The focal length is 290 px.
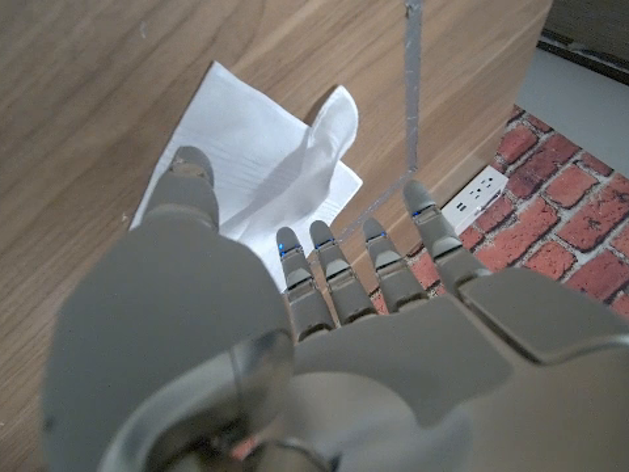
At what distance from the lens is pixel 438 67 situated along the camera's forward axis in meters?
0.29

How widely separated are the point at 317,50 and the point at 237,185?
0.10m

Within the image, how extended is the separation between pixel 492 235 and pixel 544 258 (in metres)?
0.10

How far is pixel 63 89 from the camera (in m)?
0.14

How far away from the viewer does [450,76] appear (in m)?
0.31

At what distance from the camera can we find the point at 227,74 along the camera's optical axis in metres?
0.17

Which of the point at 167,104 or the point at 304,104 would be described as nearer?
the point at 167,104

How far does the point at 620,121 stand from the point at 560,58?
16.60 inches

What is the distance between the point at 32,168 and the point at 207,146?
8.6 cm

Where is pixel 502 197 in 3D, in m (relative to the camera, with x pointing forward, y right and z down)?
(0.633, 0.412, -0.077)

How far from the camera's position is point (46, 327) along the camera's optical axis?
20.6 cm

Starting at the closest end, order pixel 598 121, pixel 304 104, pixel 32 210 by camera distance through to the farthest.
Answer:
pixel 32 210 < pixel 304 104 < pixel 598 121

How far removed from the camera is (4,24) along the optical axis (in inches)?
4.51

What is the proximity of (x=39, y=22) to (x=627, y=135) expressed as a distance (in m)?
1.85

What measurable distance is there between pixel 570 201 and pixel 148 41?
2.464 ft

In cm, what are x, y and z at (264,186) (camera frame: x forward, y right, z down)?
(24.3, -4.2, -3.7)

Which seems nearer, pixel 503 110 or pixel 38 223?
pixel 38 223

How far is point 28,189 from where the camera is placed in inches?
5.93

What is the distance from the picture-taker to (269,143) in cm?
22.1

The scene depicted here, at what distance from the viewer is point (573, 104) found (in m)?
1.35

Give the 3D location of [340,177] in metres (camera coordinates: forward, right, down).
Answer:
(0.300, 0.026, -0.055)

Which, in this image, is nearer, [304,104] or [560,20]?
[304,104]

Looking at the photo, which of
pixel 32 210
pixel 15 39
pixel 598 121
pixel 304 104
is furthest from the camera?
pixel 598 121
